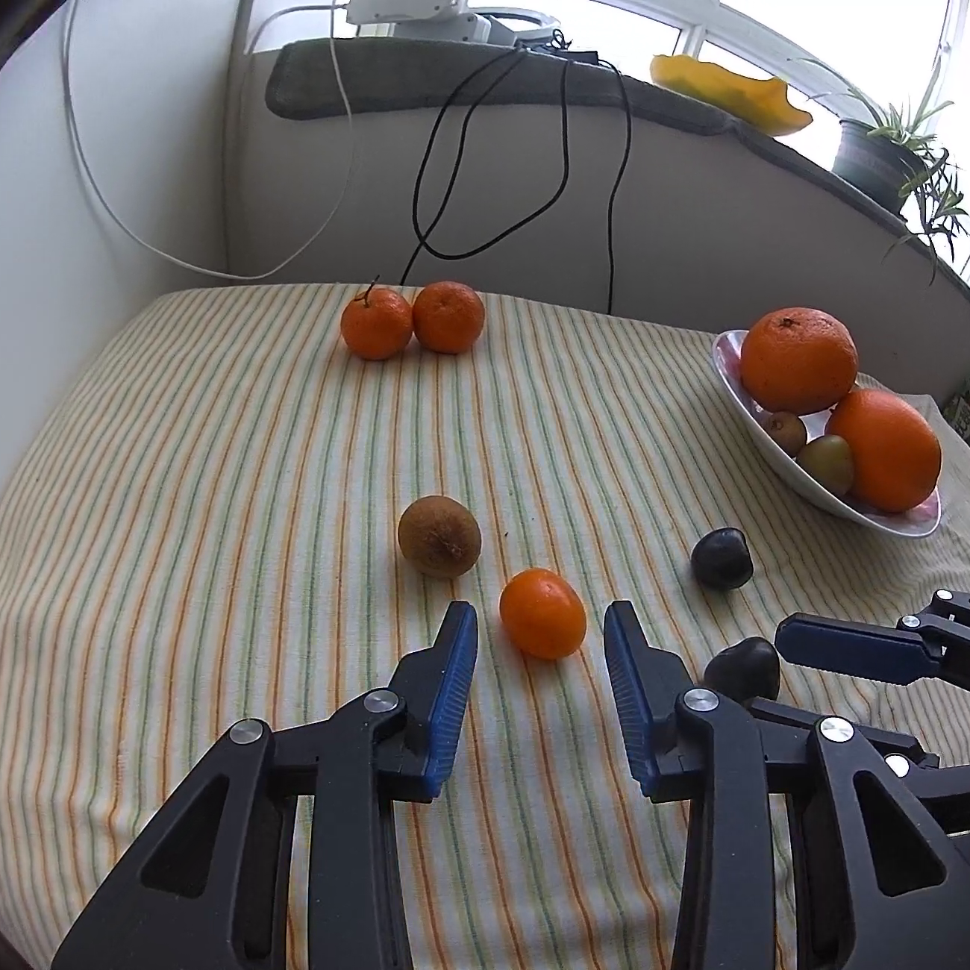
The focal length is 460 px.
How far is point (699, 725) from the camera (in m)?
0.071
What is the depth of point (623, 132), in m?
0.310
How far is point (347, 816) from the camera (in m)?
0.048
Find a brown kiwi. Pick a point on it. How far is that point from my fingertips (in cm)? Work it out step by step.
Where the fingertips would meet: pixel (540, 615), depth ≈ 13.1 cm
Brown kiwi: pixel (441, 537), depth ≈ 13.4 cm
Forward = object depth - fingertip depth = 13.4 - 13.1 = 0.3 cm
Right of the fingertips ≈ -3.0 cm
Down from the fingertips ≈ -2.3 cm
Straight-line distance = √(forward² + right² + down²) = √(0.3² + (-3.0)² + (-2.3)²) = 3.8 cm
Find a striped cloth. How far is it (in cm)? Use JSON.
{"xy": [175, 447], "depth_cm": 14.9}
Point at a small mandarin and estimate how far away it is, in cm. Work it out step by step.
Position in the image: (542, 612)
Edge pixels: (520, 571), (563, 657)
Size in pixels = √((563 - 520)² + (657 - 571)²) = 96 px
Actual size ≈ 2.8 cm
Distance = focal length × actual size / size in pixels = 460 × 2.8 / 96 = 13.4 cm
